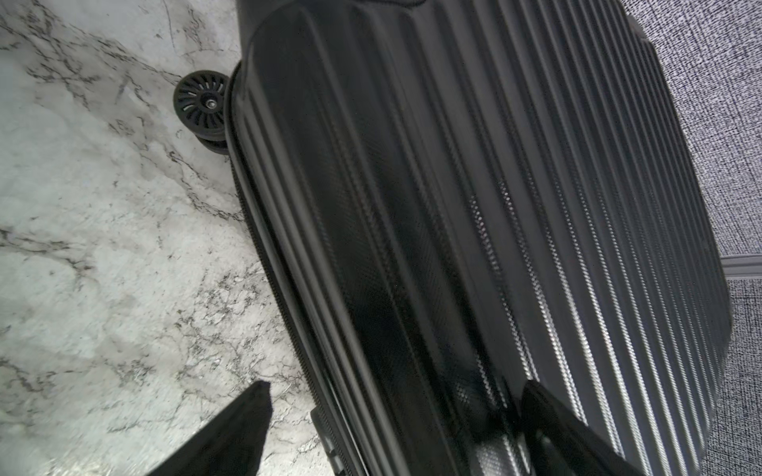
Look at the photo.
> In the photo, does the wheel @ [201, 103] appear to the left of the hand? (yes/no)
yes
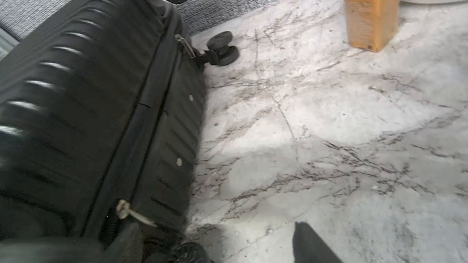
> In the photo, does the zipper track appear to the left of the hand? (yes/no)
yes
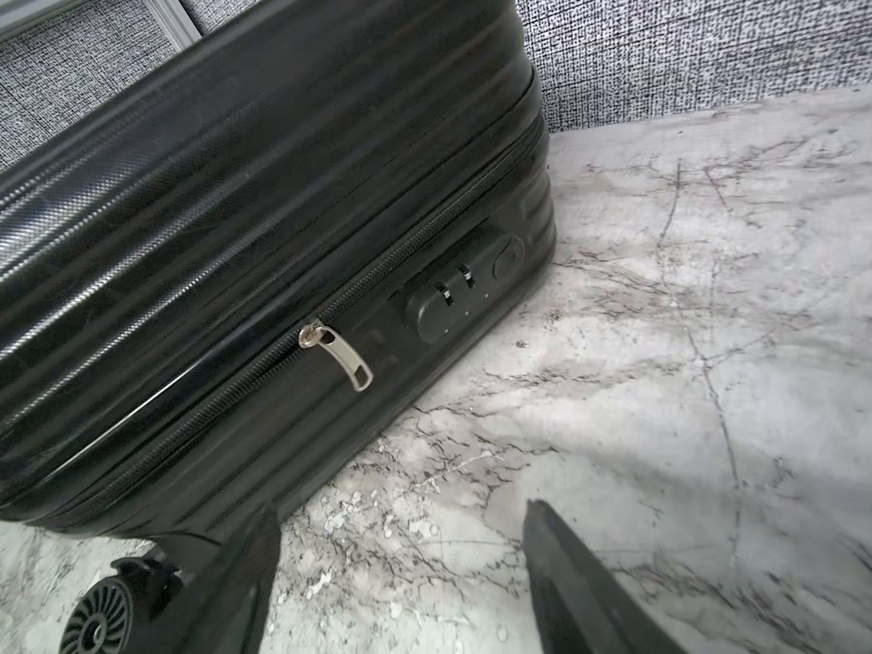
> In the photo, does the combination lock @ [459, 289] appear to the left of the hand? (yes/no)
no
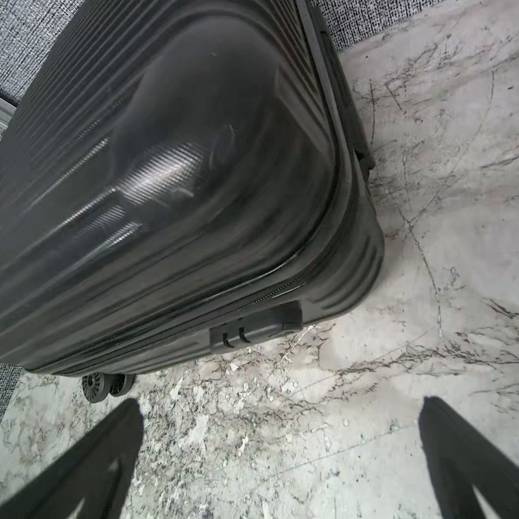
> In the photo, does the lock @ [237, 335] appear to the left of the hand? (yes/no)
yes
